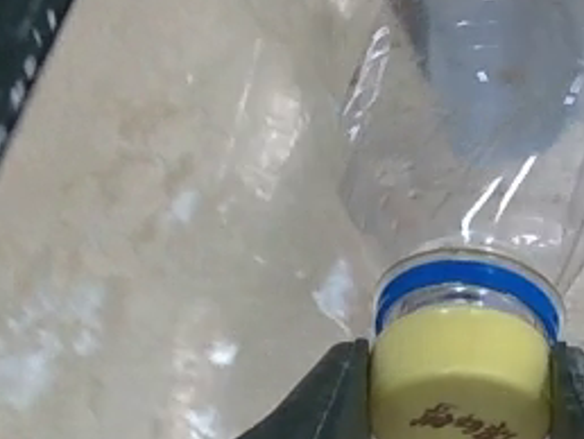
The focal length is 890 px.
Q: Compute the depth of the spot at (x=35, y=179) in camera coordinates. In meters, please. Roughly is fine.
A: 0.37 m.
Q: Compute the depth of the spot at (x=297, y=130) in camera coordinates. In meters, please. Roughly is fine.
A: 0.36 m.
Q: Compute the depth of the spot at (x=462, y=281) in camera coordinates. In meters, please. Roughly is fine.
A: 0.14 m.
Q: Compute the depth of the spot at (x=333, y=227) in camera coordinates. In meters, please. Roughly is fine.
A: 0.35 m.
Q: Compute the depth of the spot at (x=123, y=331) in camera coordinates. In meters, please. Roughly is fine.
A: 0.35 m.
